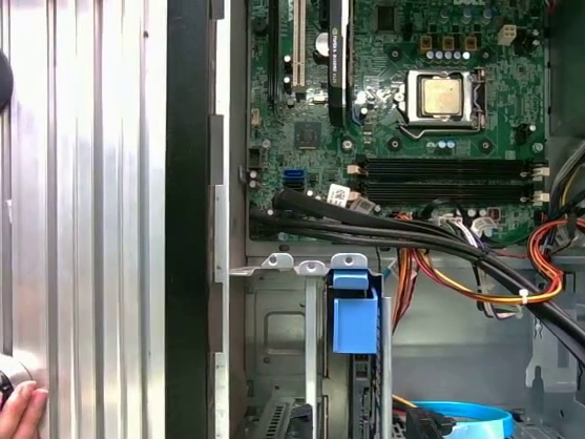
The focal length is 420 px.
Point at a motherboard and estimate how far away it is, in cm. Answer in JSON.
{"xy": [393, 105], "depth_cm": 33.8}
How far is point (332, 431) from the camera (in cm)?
20.3
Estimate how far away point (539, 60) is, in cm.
34.2
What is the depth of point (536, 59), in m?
0.341
